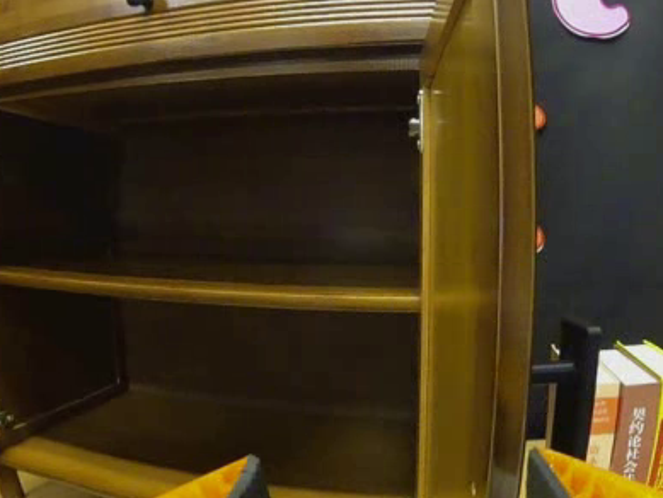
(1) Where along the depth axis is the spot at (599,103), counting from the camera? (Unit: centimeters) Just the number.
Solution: 26.4
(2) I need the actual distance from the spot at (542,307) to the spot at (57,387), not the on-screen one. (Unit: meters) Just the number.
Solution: 0.252
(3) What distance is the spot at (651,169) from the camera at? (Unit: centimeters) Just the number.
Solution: 25.9
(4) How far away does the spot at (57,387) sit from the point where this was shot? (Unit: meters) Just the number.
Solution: 0.229
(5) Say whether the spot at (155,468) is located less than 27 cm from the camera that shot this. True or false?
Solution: True.
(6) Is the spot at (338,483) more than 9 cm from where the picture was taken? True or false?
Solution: True.
